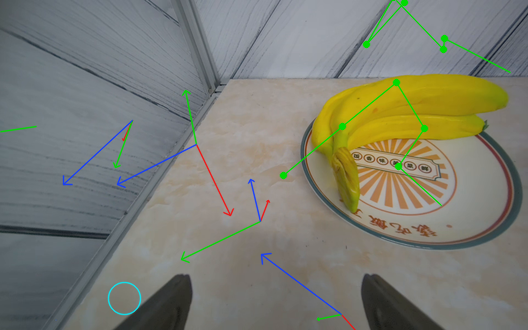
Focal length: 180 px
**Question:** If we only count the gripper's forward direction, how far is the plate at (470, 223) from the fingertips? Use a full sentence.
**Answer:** Looking down the gripper's axis, the fingertips are behind the plate at (470, 223) by 0.056 metres.

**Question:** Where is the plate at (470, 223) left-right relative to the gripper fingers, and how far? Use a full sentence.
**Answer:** The TCP must translate sideways to align with the plate at (470, 223), by 0.170 metres right.

